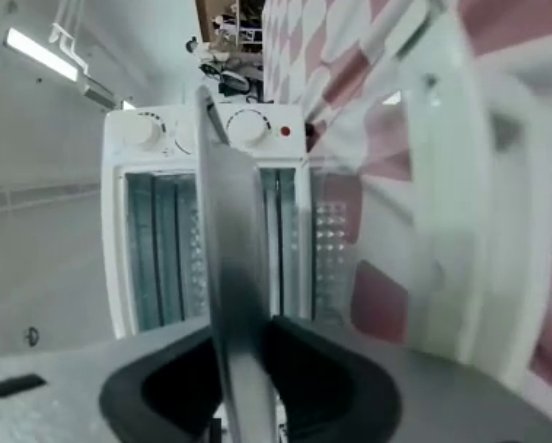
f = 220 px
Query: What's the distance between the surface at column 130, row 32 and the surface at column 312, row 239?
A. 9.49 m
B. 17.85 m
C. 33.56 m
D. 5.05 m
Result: D
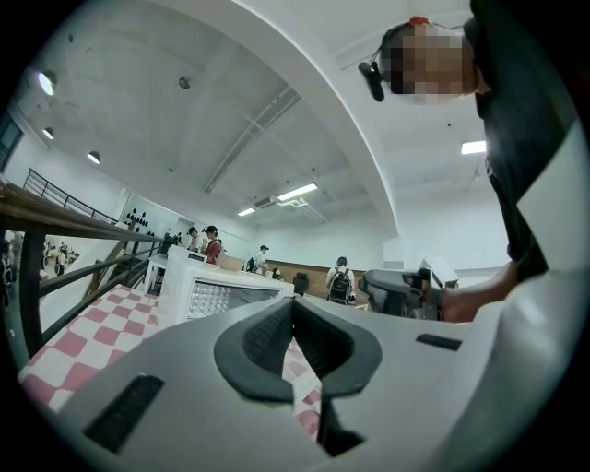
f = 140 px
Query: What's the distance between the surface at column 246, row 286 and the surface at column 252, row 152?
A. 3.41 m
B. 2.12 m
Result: A
